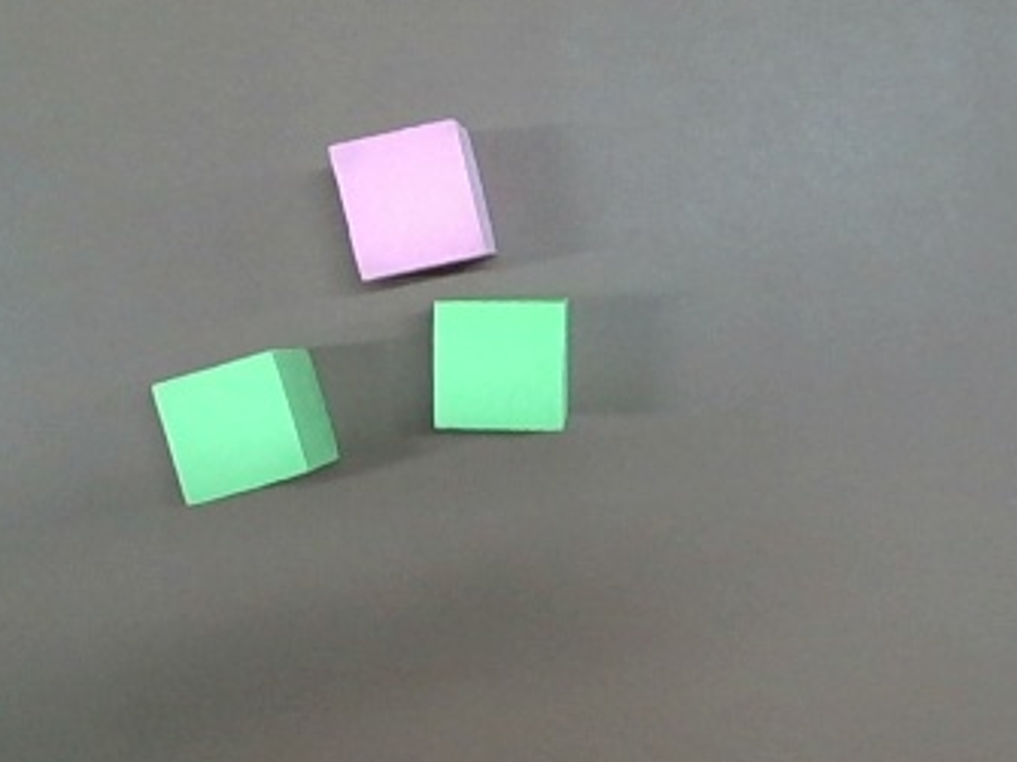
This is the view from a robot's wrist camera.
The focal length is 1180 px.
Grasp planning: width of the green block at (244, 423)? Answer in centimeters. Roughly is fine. 7
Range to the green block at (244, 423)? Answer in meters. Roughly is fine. 0.54
